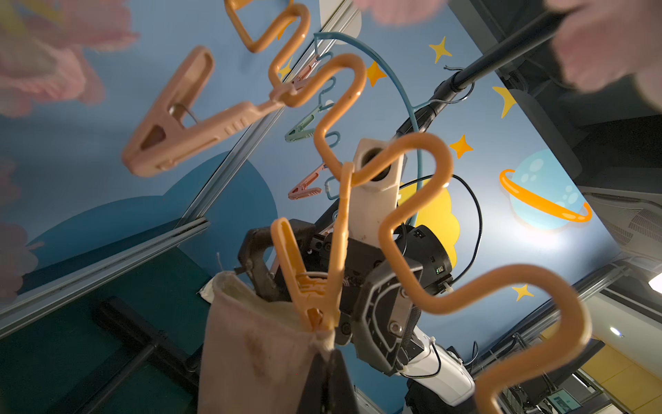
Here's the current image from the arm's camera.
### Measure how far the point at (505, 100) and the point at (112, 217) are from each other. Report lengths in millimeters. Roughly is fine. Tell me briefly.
~928 millimetres

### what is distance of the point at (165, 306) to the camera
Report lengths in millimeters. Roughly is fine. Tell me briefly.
That's 525 millimetres.

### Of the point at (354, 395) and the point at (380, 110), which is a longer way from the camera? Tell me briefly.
The point at (380, 110).

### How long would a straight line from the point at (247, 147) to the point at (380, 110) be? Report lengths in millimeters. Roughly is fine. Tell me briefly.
It's about 377 millimetres.

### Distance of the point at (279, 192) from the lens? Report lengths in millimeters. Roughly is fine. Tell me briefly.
Close to 678 millimetres.

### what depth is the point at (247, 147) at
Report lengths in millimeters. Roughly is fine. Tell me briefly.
Roughly 640 millimetres.

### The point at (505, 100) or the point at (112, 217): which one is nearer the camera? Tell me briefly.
Should be the point at (112, 217).

